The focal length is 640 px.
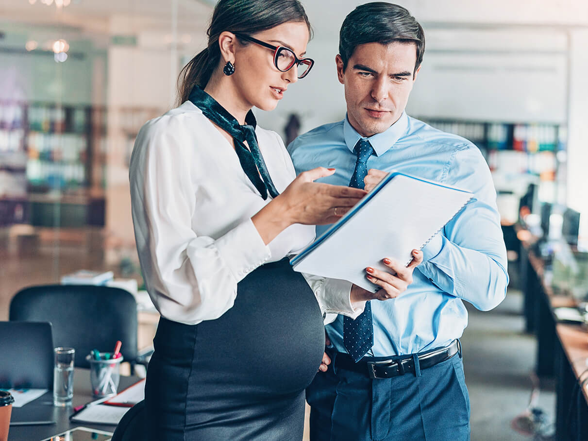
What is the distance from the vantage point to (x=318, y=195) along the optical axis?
1.14 m

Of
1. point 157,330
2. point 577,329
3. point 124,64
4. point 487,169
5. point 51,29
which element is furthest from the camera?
point 124,64

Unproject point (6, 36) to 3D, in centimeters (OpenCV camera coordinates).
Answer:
(-222, -142, 494)

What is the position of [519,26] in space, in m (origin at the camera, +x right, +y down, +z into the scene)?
(2.81, -2.41, 8.01)

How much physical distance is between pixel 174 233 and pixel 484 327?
20.5ft

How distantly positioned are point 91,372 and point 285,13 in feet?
4.62

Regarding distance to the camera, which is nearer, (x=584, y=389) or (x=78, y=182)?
(x=584, y=389)

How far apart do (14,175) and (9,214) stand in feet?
1.05

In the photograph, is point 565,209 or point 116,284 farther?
point 565,209

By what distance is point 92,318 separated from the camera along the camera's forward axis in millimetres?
2837

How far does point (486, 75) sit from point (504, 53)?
34 cm

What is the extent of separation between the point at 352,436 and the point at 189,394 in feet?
1.89

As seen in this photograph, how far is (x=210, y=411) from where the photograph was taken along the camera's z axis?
1216 mm

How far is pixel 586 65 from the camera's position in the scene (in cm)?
776

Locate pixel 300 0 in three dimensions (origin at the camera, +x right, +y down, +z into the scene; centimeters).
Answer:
(1, -49, 142)

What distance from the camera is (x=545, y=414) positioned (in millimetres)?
4399

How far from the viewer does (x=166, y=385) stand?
3.98 ft

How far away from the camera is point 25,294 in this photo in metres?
2.79

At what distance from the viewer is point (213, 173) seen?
1.23 meters

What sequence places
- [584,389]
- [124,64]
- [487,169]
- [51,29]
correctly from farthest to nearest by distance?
[124,64] > [51,29] > [584,389] > [487,169]

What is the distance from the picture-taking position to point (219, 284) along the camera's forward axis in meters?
1.14

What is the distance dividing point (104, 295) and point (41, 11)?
3495 millimetres

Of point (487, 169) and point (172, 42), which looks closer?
point (487, 169)
